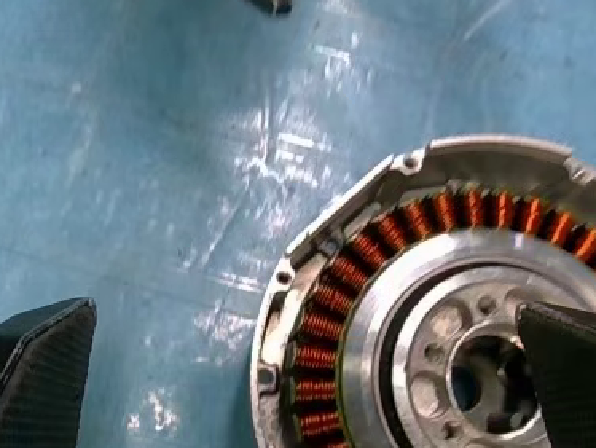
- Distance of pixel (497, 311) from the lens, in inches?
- Somewhere near 5 in.
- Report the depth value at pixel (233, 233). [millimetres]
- Close to 153 mm.
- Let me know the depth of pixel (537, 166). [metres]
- 0.12 m from the camera.
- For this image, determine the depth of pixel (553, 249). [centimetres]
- 12 cm from the camera.
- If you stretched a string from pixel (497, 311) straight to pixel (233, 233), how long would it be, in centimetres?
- Just about 6 cm.
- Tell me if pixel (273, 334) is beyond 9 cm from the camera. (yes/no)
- yes
